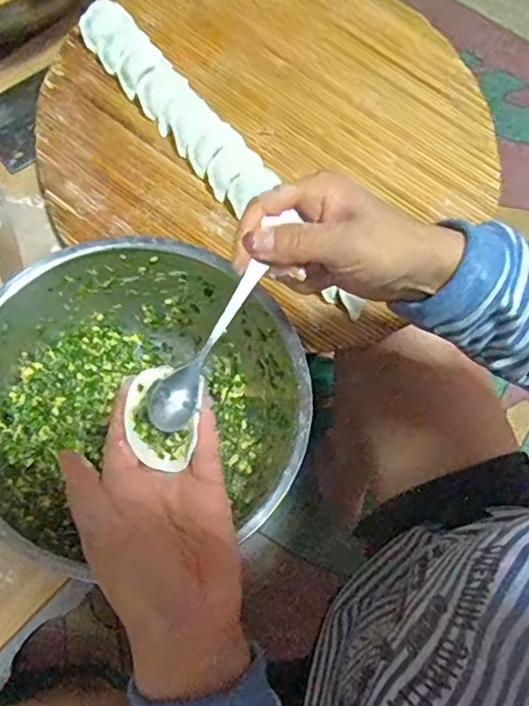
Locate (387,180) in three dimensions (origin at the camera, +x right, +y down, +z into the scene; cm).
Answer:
(11.8, -16.9, 59.1)

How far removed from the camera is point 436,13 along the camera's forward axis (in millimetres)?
1492

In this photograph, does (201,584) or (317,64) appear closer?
(201,584)

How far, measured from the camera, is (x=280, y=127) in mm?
588

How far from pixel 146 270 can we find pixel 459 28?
1.35 meters

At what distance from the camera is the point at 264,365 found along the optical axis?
1.490 feet

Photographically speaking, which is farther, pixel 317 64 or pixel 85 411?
pixel 317 64

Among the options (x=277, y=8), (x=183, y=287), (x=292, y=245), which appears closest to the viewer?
(x=292, y=245)

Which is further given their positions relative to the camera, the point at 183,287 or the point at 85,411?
the point at 183,287

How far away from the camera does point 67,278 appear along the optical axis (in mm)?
440

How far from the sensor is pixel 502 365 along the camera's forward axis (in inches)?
16.01

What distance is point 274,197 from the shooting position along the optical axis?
334 millimetres

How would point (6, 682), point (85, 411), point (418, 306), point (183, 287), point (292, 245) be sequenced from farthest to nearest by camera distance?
point (6, 682) > point (183, 287) > point (85, 411) > point (418, 306) > point (292, 245)

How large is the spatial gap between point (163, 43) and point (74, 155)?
0.16 metres

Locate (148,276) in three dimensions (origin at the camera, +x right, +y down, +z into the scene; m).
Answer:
(-0.096, -0.061, 0.460)

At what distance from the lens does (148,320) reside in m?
0.49

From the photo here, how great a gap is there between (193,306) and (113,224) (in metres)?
0.12

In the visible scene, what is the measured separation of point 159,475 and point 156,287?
194 millimetres

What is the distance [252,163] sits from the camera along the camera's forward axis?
21.77 inches

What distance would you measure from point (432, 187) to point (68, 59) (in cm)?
38.8

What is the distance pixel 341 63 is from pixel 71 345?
16.33 inches

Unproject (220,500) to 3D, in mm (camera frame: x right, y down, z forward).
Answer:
(-26, 84, 316)

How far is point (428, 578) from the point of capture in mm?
319
